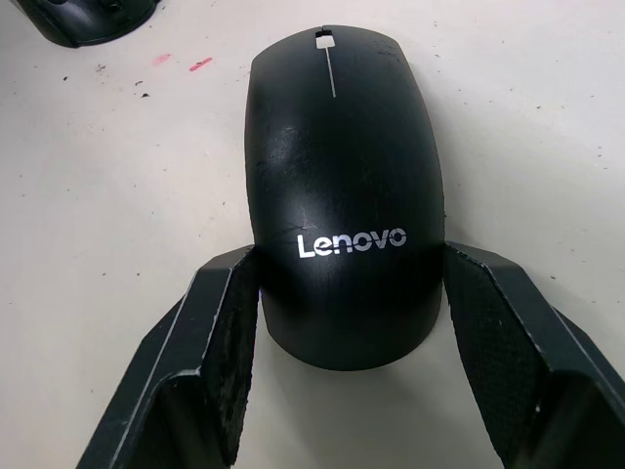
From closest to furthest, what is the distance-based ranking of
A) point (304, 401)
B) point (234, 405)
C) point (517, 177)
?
point (234, 405)
point (304, 401)
point (517, 177)

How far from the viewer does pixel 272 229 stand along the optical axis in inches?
3.90

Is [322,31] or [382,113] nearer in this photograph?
[382,113]

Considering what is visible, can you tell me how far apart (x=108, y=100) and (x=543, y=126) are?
0.535 ft

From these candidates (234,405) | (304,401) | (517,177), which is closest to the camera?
(234,405)

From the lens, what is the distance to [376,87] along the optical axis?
0.11 meters

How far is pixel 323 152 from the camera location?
3.92 inches

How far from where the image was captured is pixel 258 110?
115 mm

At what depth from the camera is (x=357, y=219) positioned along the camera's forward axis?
94mm

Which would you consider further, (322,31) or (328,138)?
(322,31)

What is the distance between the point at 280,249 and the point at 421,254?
3.6 centimetres

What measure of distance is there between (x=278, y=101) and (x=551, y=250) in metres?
0.09

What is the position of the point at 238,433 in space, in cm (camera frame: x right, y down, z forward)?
(-1.4, 3.8, 7.1)

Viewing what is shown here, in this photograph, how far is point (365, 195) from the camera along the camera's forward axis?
0.10 m

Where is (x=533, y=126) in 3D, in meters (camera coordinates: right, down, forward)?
(0.073, -0.034, 0.125)

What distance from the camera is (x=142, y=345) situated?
0.06 m

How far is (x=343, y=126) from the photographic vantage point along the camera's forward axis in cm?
10.2

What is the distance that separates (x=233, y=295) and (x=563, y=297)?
3.21 inches

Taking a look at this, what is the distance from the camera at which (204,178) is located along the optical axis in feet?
0.42

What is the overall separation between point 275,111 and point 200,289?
6.0cm

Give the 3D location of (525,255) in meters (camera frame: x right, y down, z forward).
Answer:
(0.057, 0.007, 0.102)

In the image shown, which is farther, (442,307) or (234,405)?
(442,307)

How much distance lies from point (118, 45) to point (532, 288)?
19.0cm
